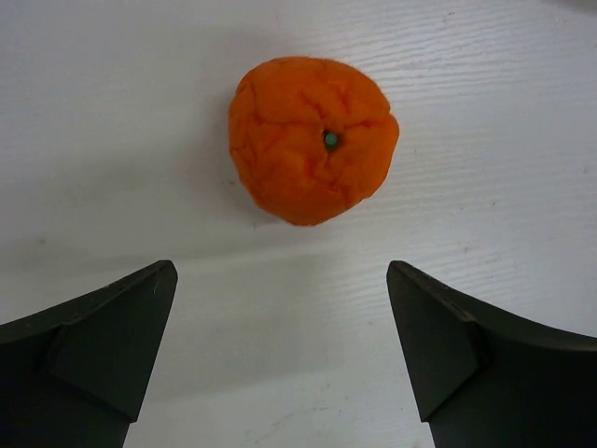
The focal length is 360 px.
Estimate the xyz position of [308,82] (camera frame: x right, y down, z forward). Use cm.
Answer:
(0.5, -4.7, 11.5)

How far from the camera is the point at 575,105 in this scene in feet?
0.614

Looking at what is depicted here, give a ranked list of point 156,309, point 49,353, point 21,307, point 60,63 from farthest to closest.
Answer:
point 21,307 > point 60,63 > point 156,309 > point 49,353

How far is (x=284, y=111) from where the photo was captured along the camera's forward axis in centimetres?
11.5

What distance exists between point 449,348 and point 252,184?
0.266 feet

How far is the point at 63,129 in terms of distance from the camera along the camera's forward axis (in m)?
0.164

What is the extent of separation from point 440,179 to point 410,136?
28 millimetres

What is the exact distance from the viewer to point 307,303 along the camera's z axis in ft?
0.654

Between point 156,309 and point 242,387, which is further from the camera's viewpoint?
point 242,387

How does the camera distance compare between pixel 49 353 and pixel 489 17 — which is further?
pixel 489 17

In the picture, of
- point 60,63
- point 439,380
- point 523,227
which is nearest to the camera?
point 439,380

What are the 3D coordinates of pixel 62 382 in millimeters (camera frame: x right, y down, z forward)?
(-51, 34, 80)

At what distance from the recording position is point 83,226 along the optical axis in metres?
0.176

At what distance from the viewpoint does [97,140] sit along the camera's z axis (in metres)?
0.166

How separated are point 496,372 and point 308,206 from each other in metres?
0.076

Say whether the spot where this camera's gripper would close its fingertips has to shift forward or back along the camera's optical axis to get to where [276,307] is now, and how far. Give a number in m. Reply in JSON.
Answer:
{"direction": "forward", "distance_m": 0.048}

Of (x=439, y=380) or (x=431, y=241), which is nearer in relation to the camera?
(x=439, y=380)

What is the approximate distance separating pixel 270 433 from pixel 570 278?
20.3 centimetres

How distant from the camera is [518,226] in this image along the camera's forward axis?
202 mm

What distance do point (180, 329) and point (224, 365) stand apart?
0.032m

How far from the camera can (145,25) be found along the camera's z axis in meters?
0.157

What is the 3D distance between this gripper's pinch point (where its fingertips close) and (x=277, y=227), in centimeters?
4.1

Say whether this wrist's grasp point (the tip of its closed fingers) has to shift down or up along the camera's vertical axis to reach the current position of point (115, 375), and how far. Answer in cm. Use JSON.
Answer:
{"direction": "down", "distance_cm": 2.5}

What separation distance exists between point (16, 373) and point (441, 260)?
191 millimetres

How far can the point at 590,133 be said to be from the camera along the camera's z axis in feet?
0.630

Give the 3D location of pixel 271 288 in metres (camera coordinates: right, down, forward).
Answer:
(-0.010, 0.032, 0.195)

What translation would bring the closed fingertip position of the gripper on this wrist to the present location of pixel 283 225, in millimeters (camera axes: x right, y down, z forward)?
(0, -19, 37)
